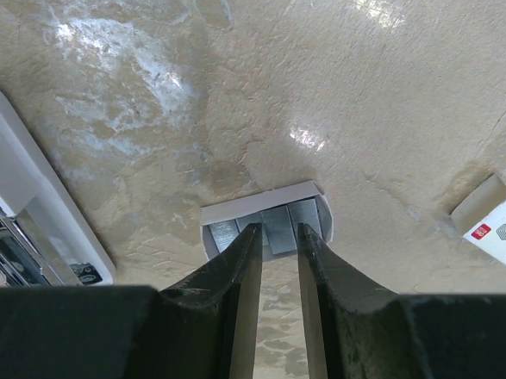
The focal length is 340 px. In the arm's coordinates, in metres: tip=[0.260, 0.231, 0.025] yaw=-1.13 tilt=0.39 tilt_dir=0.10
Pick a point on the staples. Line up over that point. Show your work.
Staples: pixel (279, 230)
Going straight down, the gripper lands at: (278, 226)
Offset right in the picture ≈ 0.000 m
Offset up in the picture ≈ -0.002 m
Picture right, in the arm's axes = (cos(yaw), sin(yaw)) = (cos(-1.13), sin(-1.13)) = (0.427, -0.904)
Picture up, in the arm's axes = (-sin(yaw), cos(yaw)) = (0.904, 0.427)
Move = offset right * picture right + offset up * picture up = 0.000 * (0.427, -0.904) + (-0.002) * (0.904, 0.427) = (-0.002, -0.001) m
New position = tip + move = (0.260, 0.231) + (-0.002, -0.001) = (0.258, 0.230) m
Length of the move = sqrt((-0.002)^2 + (-0.001)^2) = 0.002 m
Lined up before the move (within 0.02 m)? 0.002 < 0.02, so yes
